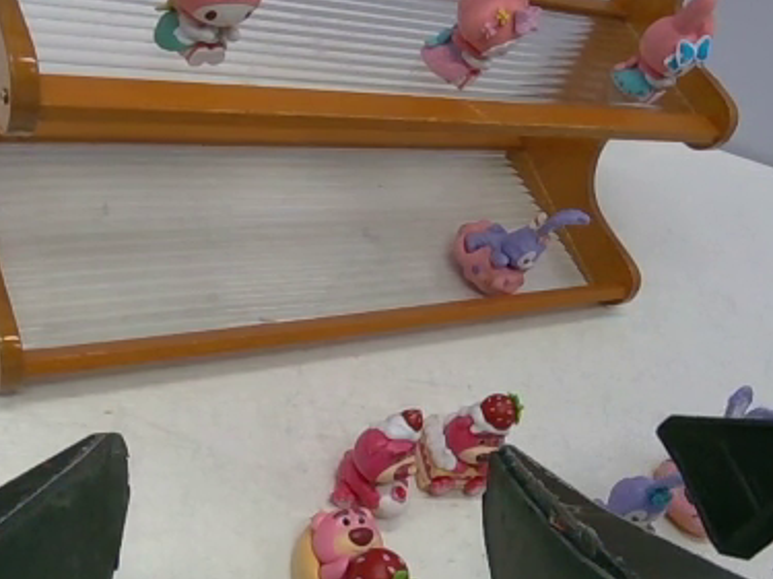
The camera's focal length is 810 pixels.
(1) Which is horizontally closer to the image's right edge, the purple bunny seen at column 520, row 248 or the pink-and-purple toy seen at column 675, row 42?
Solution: The pink-and-purple toy.
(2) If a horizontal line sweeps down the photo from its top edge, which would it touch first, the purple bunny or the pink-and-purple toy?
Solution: The pink-and-purple toy.
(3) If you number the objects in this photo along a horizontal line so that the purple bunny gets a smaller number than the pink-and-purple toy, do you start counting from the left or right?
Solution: Left.
